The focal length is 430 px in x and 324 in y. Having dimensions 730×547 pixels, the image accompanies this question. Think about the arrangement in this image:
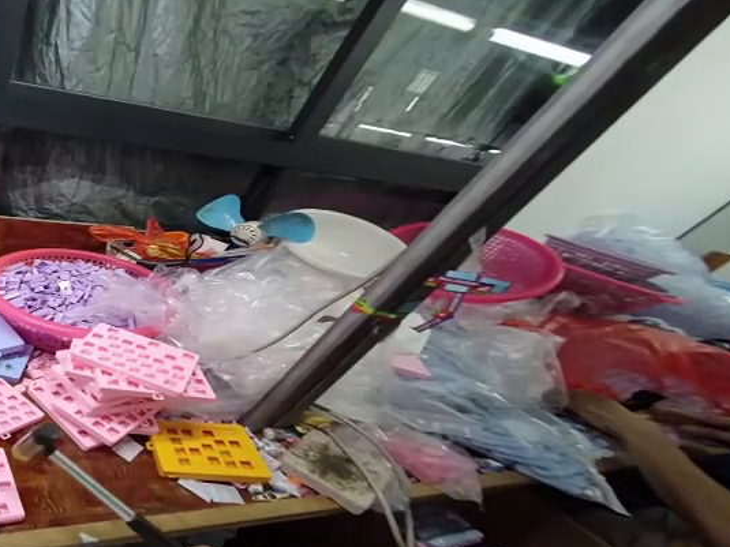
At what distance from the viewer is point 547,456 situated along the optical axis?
1030 mm

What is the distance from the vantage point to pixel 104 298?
0.655m

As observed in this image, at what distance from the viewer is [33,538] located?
32.2cm

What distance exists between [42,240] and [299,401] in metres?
0.585

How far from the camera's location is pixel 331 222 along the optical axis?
1301 millimetres

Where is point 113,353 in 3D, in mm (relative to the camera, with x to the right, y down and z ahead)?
(-231, 122, 495)

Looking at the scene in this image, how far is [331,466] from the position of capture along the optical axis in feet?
2.200

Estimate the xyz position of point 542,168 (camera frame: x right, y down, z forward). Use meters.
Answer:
(0.125, -0.116, 0.576)

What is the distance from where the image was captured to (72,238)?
0.835m

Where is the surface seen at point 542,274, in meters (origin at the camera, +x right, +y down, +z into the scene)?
(0.365, 0.010, 1.616)

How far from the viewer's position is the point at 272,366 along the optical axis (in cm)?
61.9

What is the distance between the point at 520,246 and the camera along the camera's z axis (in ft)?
5.266

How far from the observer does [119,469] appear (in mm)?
477

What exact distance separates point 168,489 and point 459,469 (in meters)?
0.435
